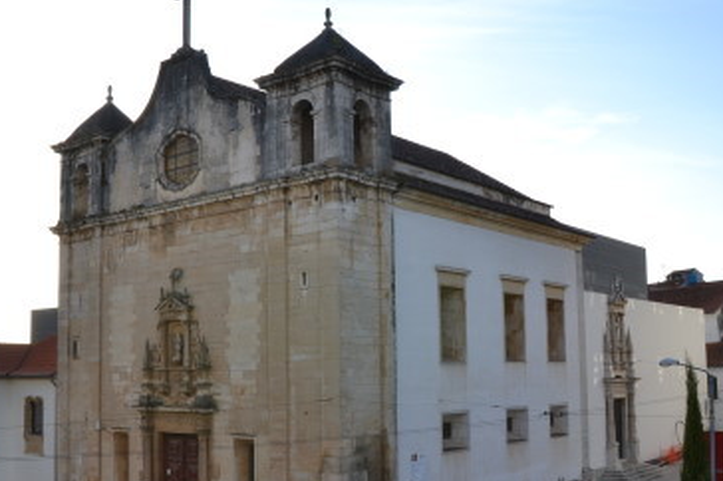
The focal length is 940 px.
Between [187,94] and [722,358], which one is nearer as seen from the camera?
[187,94]

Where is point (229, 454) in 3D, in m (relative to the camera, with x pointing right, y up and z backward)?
(-4.22, -6.82, -29.75)

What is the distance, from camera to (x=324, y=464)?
2696 cm

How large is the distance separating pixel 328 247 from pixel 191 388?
7374 millimetres

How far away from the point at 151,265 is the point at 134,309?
5.99 ft

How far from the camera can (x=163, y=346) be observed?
107ft

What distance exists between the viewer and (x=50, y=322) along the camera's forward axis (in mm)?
53167

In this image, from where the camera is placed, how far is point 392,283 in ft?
96.5

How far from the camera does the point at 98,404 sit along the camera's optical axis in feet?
113

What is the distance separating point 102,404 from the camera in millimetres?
34493

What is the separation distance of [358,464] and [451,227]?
9394 millimetres

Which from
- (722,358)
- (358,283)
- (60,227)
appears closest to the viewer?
(358,283)

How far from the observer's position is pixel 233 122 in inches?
1229

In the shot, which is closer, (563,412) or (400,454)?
(400,454)

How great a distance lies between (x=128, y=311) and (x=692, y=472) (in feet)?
79.5

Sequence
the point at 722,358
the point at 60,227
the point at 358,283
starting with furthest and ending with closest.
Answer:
1. the point at 722,358
2. the point at 60,227
3. the point at 358,283

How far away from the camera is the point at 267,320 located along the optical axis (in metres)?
29.2

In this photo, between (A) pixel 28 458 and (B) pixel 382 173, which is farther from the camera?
(A) pixel 28 458

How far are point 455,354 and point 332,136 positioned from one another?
917 cm

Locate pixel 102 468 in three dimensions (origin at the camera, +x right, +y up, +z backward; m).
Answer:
(-9.55, -8.37, -34.05)

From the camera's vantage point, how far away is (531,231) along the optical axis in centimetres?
3739

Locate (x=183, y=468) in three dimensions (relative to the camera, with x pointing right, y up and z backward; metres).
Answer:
(-6.04, -7.73, -31.56)

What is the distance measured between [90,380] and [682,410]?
3149 cm
